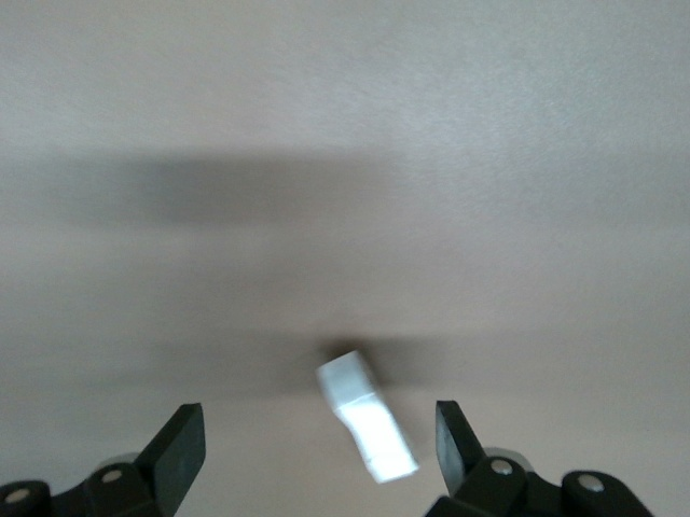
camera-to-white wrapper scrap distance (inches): 8
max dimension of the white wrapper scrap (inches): 3
